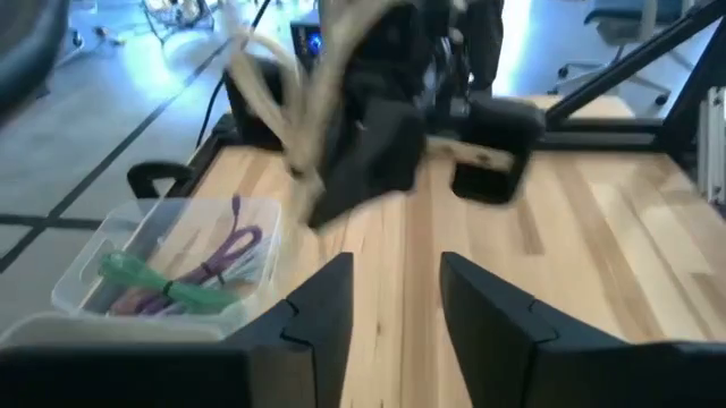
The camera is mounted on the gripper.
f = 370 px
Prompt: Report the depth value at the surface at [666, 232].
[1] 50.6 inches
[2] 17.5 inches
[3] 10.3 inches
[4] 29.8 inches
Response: 2

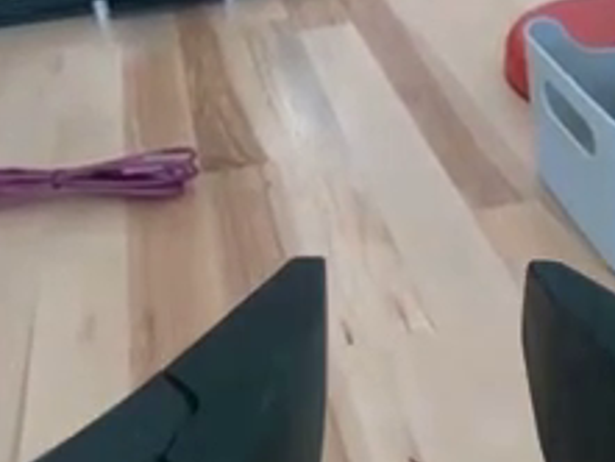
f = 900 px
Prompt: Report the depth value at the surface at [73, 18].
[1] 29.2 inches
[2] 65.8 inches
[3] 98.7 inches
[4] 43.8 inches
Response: 1

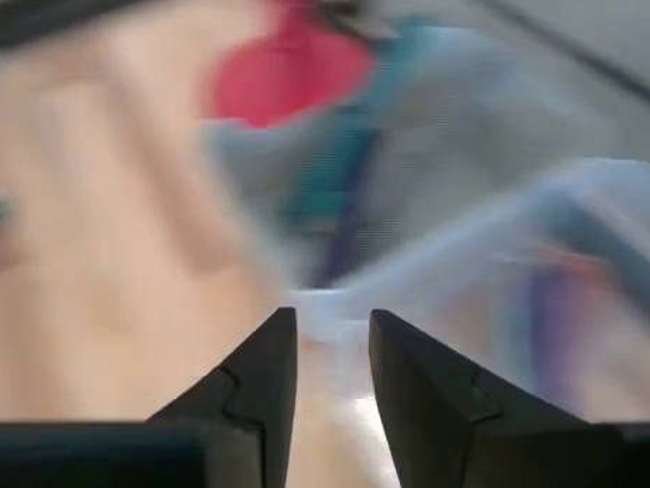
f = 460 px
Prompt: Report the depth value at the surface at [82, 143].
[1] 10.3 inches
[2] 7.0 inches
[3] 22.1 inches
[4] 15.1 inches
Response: 4

